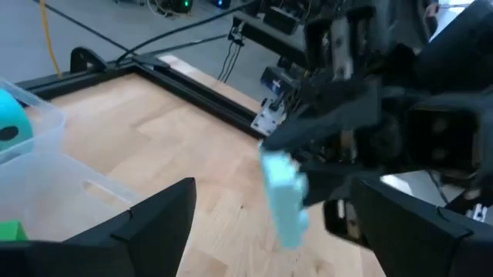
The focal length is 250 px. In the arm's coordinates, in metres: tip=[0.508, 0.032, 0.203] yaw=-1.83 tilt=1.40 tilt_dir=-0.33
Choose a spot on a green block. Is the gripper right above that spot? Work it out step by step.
Green block: pixel (12, 234)
Spot straight below the gripper: below the image
Offset right in the image ≈ -0.131 m
Offset up in the image ≈ 0.031 m
Image right, in the arm's axes = (cos(yaw), sin(yaw)) = (cos(-1.83), sin(-1.83)) = (-0.256, -0.967)
Image up, in the arm's axes = (-sin(yaw), cos(yaw)) = (0.967, -0.256)
Move = offset right × image right + offset up × image up = -0.131 × (-0.256, -0.967) + 0.031 × (0.967, -0.256) = (0.064, 0.119) m
Target = tip + move = (0.508, 0.032) + (0.064, 0.119) = (0.572, 0.151) m
Distance to move = √(0.064² + 0.119²) = 0.135 m
Lined up (within 0.02 m)? 0.135 ≥ 0.02, so no
